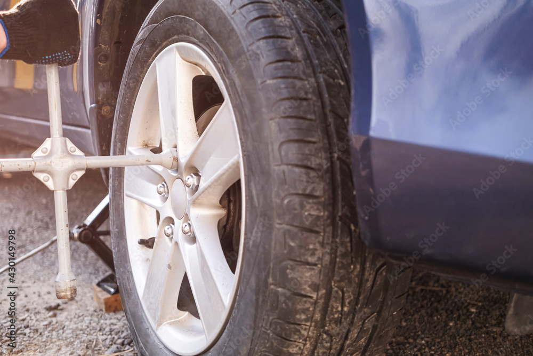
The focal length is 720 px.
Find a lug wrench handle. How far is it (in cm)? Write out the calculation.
Location: (59, 195)
Edges: (51, 64), (67, 298)
Size in pixels = √((67 − 51)² + (298 − 64)²) = 235 px
Real size ≈ 32.2 cm
Depth = focal length × real size ÷ size in pixels = 720 × 32.2 ÷ 235 = 98.7 cm
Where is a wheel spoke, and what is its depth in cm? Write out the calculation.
Location: (175, 99)
Edges: (172, 48), (182, 157)
Size in pixels = √((182 − 172)² + (157 − 48)²) = 109 px
Real size ≈ 15.9 cm
Depth = focal length × real size ÷ size in pixels = 720 × 15.9 ÷ 109 = 105.0 cm
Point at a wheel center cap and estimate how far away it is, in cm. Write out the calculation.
Location: (179, 198)
Edges: (178, 179), (179, 218)
Size in pixels = √((179 − 178)² + (218 − 179)²) = 39 px
Real size ≈ 5.7 cm
Depth = focal length × real size ÷ size in pixels = 720 × 5.7 ÷ 39 = 105.2 cm
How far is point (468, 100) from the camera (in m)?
0.758
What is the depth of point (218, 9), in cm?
92.6
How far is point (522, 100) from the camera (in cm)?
74.3
